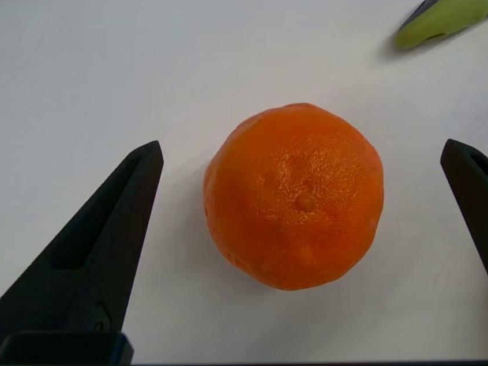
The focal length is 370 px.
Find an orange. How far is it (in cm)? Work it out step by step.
Location: (295, 173)
Edge pixels: (243, 270), (347, 123)
Apparent size = √((347 - 243)² + (270 - 123)²) = 180 px
Actual size ≈ 6.6 cm
Depth = focal length × actual size / apparent size = 370 × 6.6 / 180 = 13.6 cm
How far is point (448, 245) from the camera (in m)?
0.210
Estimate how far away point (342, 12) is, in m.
0.213
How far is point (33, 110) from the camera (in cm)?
18.2
